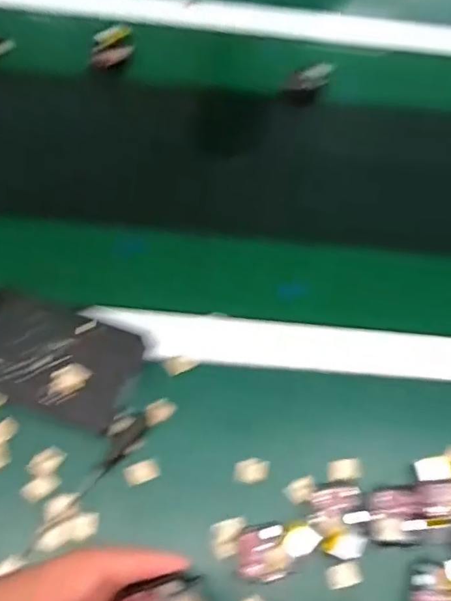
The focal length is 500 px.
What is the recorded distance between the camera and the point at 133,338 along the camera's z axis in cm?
42.4

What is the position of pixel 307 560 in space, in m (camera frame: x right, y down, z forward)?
(0.060, 0.191, 0.345)

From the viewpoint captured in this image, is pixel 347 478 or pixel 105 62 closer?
pixel 347 478

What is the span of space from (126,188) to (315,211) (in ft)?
1.01

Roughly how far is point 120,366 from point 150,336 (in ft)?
0.11

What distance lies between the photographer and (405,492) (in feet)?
1.21

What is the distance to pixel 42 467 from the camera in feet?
1.25

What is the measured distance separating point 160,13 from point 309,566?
0.68m

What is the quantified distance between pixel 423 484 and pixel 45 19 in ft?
2.06

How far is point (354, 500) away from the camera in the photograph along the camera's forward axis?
1.189 feet

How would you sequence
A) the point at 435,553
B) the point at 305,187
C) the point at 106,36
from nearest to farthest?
the point at 435,553 → the point at 106,36 → the point at 305,187

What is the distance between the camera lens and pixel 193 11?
0.72 metres

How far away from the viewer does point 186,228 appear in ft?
2.78

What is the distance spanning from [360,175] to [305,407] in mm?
488

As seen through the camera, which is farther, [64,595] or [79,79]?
[79,79]

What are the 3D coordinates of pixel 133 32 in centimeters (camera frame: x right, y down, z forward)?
(-10.4, -30.1, 63.1)

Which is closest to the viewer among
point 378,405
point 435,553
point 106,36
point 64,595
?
point 64,595

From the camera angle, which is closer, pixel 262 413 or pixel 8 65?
pixel 262 413

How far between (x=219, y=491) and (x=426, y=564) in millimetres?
193

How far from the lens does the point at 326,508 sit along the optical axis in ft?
1.18

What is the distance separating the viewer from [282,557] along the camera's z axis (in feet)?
1.11

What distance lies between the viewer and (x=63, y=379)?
0.40m

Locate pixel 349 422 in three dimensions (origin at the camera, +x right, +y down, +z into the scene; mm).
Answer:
(122, 121, 477)
